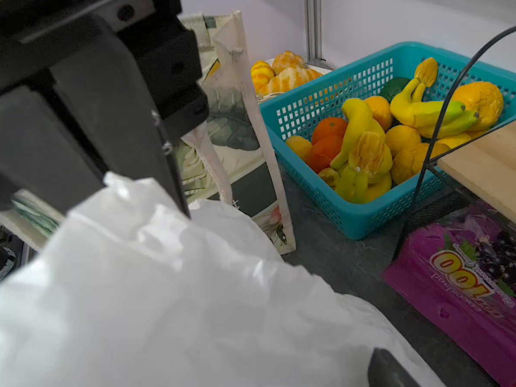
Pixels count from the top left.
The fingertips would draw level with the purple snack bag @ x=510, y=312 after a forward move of 120 millimetres.
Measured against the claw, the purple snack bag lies right.
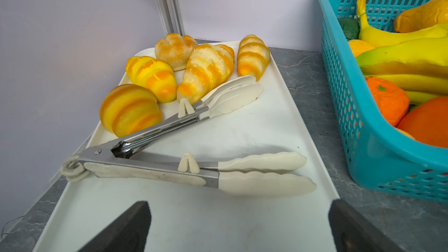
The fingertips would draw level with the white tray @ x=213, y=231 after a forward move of 42 millimetres.
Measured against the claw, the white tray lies left.
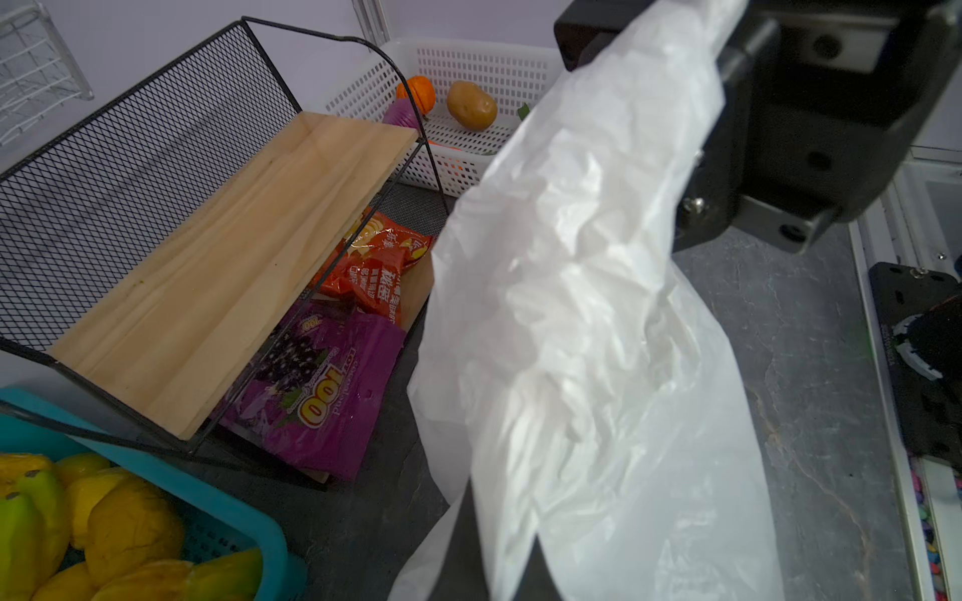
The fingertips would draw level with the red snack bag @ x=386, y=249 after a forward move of 319 millimetres.
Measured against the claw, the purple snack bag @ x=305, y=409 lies left.
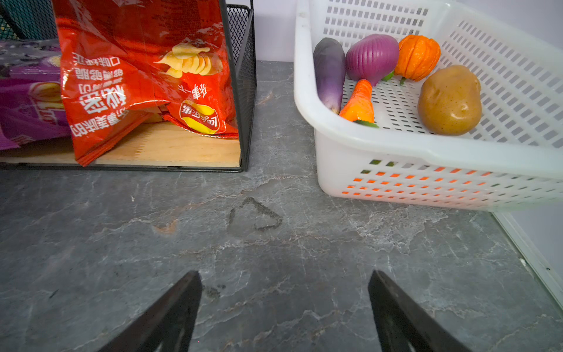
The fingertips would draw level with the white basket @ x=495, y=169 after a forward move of 22 millimetres.
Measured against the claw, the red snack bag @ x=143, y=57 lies left.
